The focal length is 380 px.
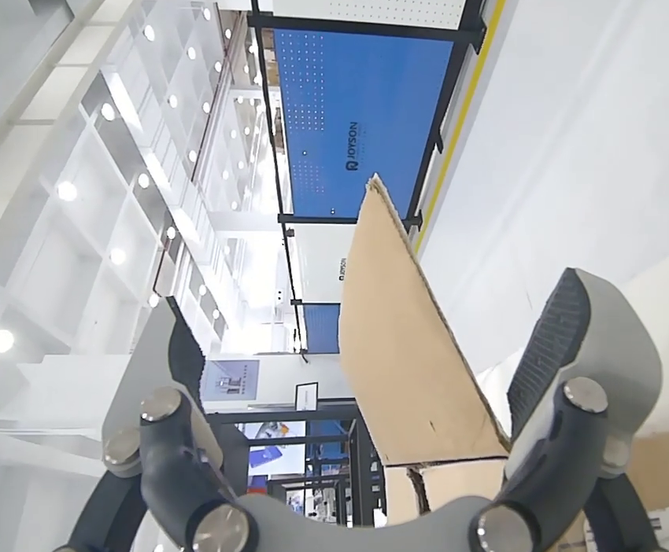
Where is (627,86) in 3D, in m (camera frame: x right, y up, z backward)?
(0.790, 0.509, -0.909)

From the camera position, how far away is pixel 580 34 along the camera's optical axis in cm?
108.7

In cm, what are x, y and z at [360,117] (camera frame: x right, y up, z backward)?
(14.1, 94.1, -229.6)

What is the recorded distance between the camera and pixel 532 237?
4.750 ft

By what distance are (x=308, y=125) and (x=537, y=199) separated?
1487 millimetres

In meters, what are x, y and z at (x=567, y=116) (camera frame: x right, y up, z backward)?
(0.781, 0.529, -1.178)

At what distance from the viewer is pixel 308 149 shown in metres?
2.494

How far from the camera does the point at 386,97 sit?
219.1cm

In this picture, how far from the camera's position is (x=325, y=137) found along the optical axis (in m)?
2.420

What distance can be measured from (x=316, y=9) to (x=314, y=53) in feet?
0.739

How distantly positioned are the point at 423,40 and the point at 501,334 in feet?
5.157

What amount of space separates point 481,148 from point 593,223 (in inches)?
38.50

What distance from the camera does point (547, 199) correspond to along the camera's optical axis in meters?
1.331

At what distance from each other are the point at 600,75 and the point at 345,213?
2.086 metres

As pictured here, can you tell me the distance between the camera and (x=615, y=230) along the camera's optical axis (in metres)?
0.983

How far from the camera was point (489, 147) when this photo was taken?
1816mm

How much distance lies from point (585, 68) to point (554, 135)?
246mm

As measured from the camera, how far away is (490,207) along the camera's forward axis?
6.024 feet
